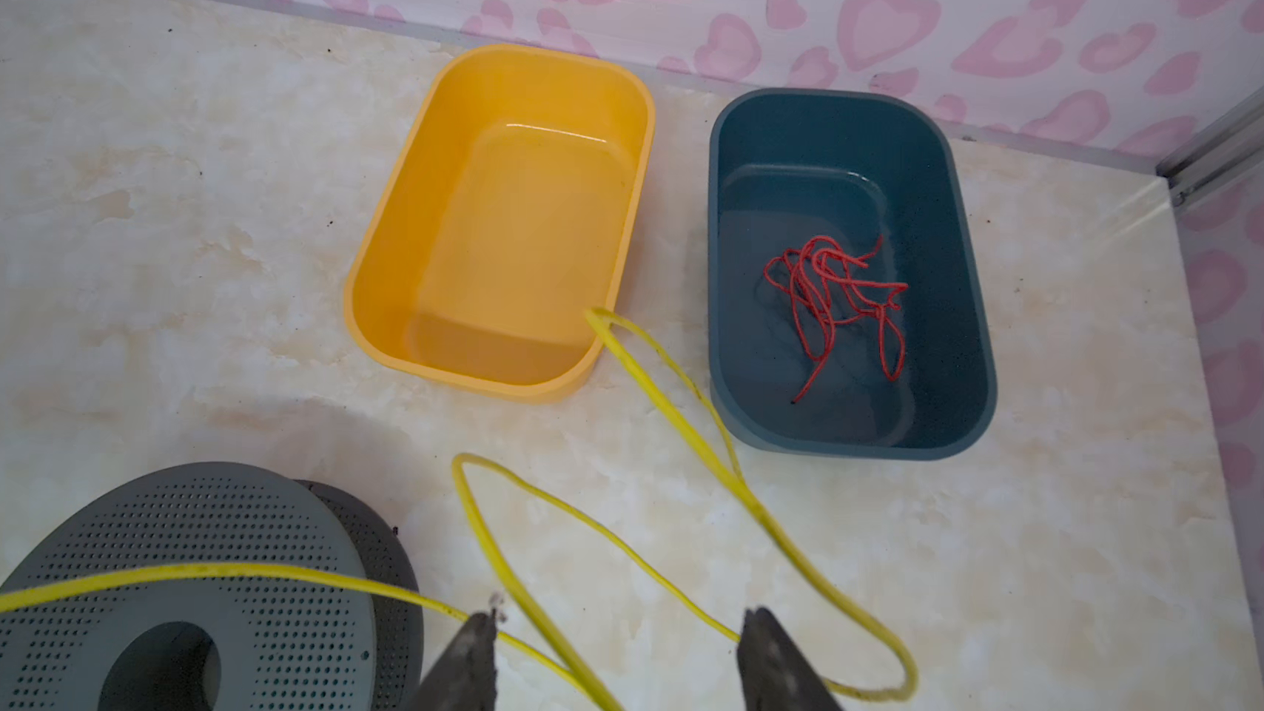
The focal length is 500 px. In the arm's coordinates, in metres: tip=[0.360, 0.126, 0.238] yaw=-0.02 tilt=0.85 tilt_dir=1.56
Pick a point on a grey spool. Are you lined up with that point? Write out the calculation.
Grey spool: at (174, 687)
Spot straight below the gripper: (615, 592)
Offset right in the picture: about -0.238 m
Offset up in the picture: about -0.041 m
Picture right, in the arm's axes = (cos(yaw), sin(yaw)) = (cos(-0.02), sin(-0.02)) = (1.000, -0.020)
Picture up, in the arm's axes = (-sin(yaw), cos(yaw)) = (0.020, 1.000)
Move = offset right * picture right + offset up * picture up = -0.238 * (1.000, -0.020) + (-0.041) * (0.020, 1.000) = (-0.239, -0.036) m
Target = tip + move = (0.360, 0.126) + (-0.239, -0.036) = (0.121, 0.090) m
Length of the move = sqrt((-0.239)^2 + (-0.036)^2) = 0.242 m
Lined up (within 0.02 m)? 0.242 >= 0.02, so no
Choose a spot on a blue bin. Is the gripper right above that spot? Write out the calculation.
Blue bin: at (825, 163)
Spot straight below the gripper: (615, 592)
Offset right in the picture: about 0.170 m
Offset up in the picture: about 0.293 m
Picture right, in the arm's axes = (cos(yaw), sin(yaw)) = (cos(-0.02), sin(-0.02)) = (1.000, -0.020)
Picture up, in the arm's axes = (-sin(yaw), cos(yaw)) = (0.020, 1.000)
Move = offset right * picture right + offset up * picture up = 0.170 * (1.000, -0.020) + 0.293 * (0.020, 1.000) = (0.176, 0.290) m
Target = tip + move = (0.360, 0.126) + (0.176, 0.290) = (0.536, 0.416) m
Length of the move = sqrt(0.176^2 + 0.290^2) = 0.339 m
Lined up (within 0.02 m)? 0.339 >= 0.02, so no
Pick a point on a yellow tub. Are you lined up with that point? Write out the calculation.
Yellow tub: at (499, 228)
Spot straight below the gripper: (615, 592)
Offset right in the picture: about -0.089 m
Offset up in the picture: about 0.245 m
Picture right, in the arm's axes = (cos(yaw), sin(yaw)) = (cos(-0.02), sin(-0.02)) = (1.000, -0.020)
Picture up, in the arm's axes = (-sin(yaw), cos(yaw)) = (0.020, 1.000)
Move = offset right * picture right + offset up * picture up = -0.089 * (1.000, -0.020) + 0.245 * (0.020, 1.000) = (-0.084, 0.247) m
Target = tip + move = (0.360, 0.126) + (-0.084, 0.247) = (0.276, 0.373) m
Length of the move = sqrt((-0.084)^2 + 0.247^2) = 0.261 m
Lined up (within 0.02 m)? 0.261 >= 0.02, so no
